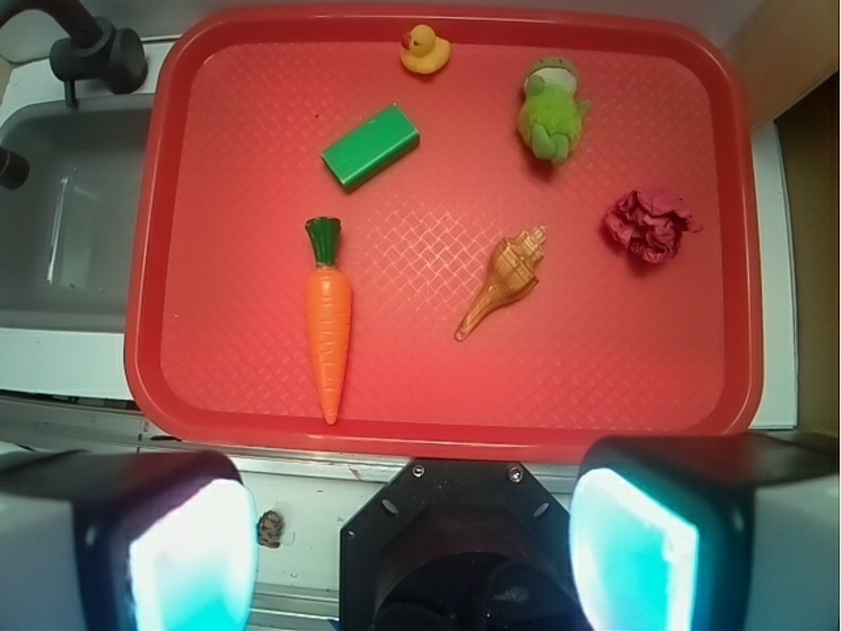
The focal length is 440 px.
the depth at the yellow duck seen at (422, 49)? The yellow duck seen at (422, 49) sits about 27.0 centimetres away.
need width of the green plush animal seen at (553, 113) Maybe 3.5 centimetres.
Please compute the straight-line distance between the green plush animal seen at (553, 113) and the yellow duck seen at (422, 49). About 9.6 centimetres.
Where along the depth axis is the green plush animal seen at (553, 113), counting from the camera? About 24.4 centimetres from the camera.
